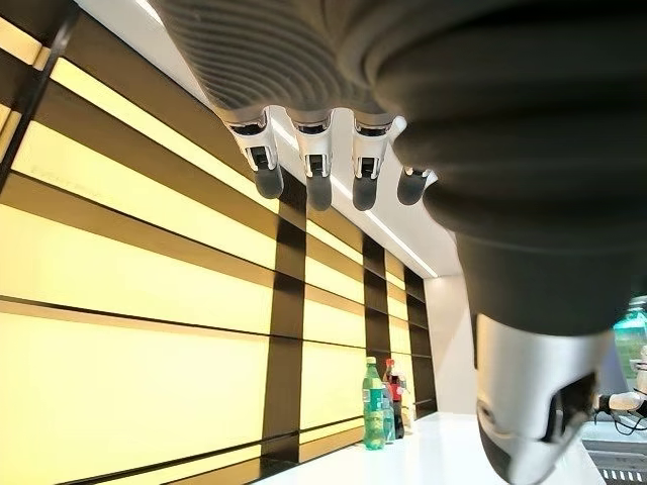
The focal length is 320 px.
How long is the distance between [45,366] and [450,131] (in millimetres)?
687

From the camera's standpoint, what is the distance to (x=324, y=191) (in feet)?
0.591

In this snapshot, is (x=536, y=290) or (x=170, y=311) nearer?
(x=536, y=290)

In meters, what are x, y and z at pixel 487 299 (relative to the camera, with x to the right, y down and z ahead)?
(0.039, 0.010, 0.078)

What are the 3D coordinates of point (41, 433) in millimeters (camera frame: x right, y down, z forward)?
(-451, 271, 489)

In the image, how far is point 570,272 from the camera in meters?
0.064

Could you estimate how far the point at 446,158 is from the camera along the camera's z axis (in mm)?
63

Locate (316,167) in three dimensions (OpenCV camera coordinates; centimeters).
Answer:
(-0.7, -4.9, 16.5)

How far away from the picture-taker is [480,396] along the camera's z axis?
0.319 ft

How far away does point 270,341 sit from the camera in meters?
0.937

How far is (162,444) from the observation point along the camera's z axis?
64.4 cm

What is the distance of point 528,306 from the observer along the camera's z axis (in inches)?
2.84

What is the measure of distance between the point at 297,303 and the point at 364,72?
100.9 centimetres

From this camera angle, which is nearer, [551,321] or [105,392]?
[551,321]

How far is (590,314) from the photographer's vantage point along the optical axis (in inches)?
2.72

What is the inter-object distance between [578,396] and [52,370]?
0.690 meters

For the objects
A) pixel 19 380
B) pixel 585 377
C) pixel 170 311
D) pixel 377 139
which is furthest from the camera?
pixel 170 311

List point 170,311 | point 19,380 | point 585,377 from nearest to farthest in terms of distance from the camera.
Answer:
point 585,377, point 19,380, point 170,311

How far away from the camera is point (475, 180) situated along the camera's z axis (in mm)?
62

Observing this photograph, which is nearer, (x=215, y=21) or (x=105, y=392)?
(x=215, y=21)

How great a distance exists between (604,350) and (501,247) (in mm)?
41

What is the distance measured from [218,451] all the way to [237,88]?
0.857 metres
